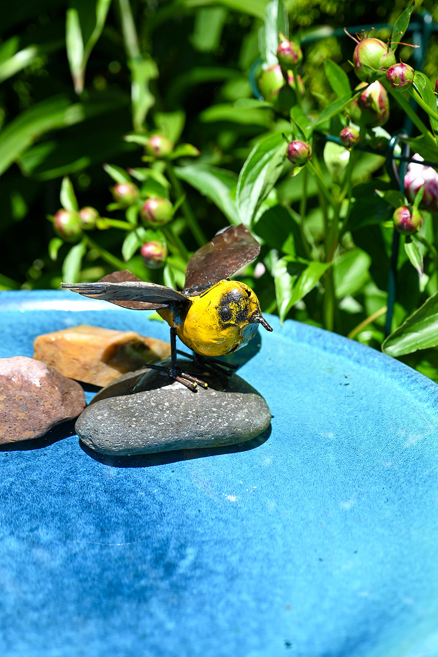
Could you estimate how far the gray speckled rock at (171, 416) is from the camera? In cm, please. 48.6cm
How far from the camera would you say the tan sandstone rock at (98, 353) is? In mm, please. 554mm
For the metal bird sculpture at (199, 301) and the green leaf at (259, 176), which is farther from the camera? the green leaf
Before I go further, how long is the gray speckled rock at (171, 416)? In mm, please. 108mm
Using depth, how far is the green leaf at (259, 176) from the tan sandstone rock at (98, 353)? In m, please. 0.155m
